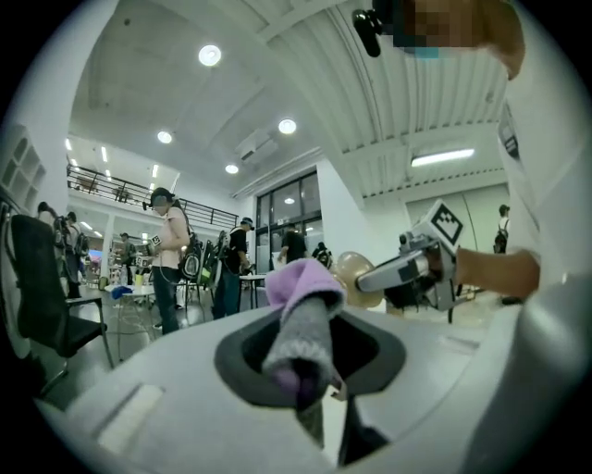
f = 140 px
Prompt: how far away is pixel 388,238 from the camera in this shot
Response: Pixel 388,238 appears at a camera distance of 3.43 m.

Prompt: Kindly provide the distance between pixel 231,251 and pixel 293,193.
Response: In the real scene, pixel 231,251 and pixel 293,193 are separated by 4.31 m, point to point.

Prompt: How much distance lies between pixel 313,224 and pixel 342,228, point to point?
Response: The vector from pixel 313,224 to pixel 342,228 has a length of 1.23 m.

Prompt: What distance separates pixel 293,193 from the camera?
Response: In camera coordinates, pixel 293,193 has a depth of 5.77 m.

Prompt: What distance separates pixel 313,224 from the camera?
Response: Pixel 313,224 is at a depth of 5.01 m.

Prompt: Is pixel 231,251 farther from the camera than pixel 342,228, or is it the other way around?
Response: Of pixel 231,251 and pixel 342,228, the one farther from the camera is pixel 342,228.

